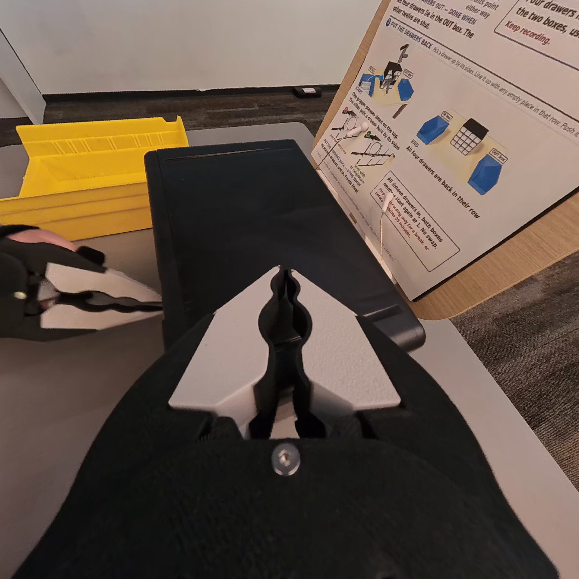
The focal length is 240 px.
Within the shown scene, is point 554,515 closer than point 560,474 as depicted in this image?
Yes

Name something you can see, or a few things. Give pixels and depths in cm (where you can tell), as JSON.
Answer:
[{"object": "grey table", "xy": [78, 376], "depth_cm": 32.2}, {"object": "printed instruction board", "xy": [438, 141], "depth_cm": 23.6}, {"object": "yellow bin", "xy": [78, 188]}]

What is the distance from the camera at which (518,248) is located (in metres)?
0.193

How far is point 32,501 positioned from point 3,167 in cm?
65.0

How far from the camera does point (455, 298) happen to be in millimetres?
233

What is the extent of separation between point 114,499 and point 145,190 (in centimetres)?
45.2

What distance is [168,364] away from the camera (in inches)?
2.97

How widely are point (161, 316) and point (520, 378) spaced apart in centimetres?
152.3

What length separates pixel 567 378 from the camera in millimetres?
1148

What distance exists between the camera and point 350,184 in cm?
33.0

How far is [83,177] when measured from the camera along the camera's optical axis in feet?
1.697

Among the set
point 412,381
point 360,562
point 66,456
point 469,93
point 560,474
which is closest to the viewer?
point 360,562

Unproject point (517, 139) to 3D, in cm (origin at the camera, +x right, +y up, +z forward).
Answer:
(17.7, 11.6, 18.8)

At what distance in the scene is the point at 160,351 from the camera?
0.348 m

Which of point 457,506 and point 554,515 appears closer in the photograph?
point 457,506

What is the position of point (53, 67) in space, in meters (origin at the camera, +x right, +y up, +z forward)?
(-1.859, 1.745, 1.911)

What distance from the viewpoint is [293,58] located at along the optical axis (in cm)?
241.0

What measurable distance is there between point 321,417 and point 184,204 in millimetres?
196
